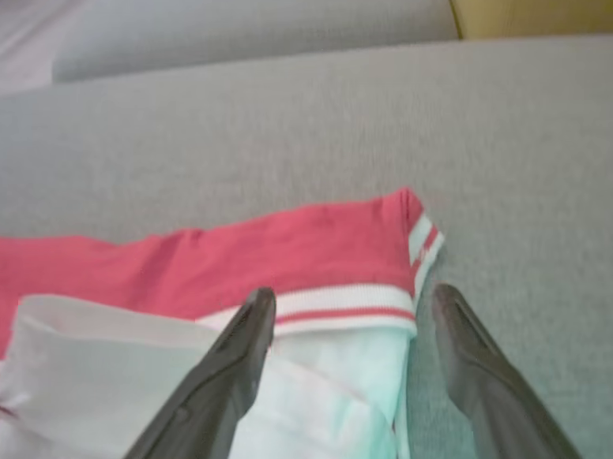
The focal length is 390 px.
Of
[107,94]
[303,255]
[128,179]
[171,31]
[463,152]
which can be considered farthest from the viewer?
[171,31]

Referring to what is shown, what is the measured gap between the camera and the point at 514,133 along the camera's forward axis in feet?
0.714

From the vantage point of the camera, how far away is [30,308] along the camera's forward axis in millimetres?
124

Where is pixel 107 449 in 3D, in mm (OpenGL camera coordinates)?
(-65, -72, -125)

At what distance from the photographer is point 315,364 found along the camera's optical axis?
135 millimetres

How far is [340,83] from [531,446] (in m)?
0.271

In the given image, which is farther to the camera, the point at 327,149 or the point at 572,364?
the point at 327,149

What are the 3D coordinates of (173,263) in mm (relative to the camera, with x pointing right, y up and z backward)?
(-59, -16, -178)

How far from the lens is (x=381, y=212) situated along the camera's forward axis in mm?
169

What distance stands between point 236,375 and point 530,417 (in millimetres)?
57

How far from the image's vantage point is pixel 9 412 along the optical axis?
132mm

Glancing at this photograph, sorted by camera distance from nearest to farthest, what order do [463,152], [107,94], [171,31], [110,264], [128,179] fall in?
1. [110,264]
2. [463,152]
3. [128,179]
4. [107,94]
5. [171,31]

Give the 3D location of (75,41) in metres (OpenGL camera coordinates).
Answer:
(-0.313, 0.255, -0.579)

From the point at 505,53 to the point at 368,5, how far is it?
0.826 ft

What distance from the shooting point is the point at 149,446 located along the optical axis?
0.208 feet

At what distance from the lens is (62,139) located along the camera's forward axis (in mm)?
304

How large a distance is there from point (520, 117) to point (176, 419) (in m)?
0.242

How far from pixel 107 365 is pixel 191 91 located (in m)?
0.249

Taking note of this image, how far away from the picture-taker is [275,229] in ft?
0.553

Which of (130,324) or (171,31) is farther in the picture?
(171,31)

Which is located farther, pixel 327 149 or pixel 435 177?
pixel 327 149

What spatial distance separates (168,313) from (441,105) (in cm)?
20.2

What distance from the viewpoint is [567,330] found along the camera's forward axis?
0.138 m
